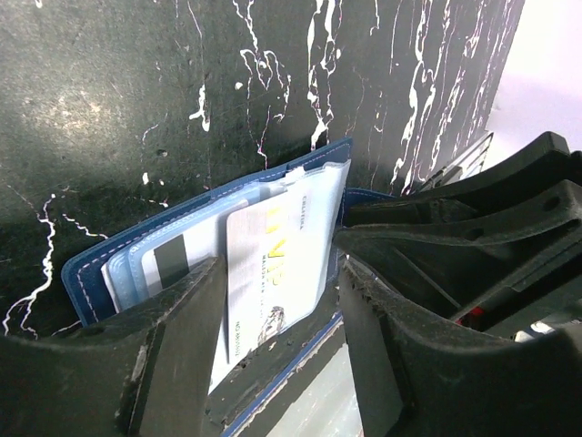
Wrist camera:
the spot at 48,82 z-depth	8.7 cm
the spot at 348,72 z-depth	19.5 cm
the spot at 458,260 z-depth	18.9 cm
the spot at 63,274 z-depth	10.5 cm
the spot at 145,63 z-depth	10.4 cm
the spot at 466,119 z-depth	46.6 cm
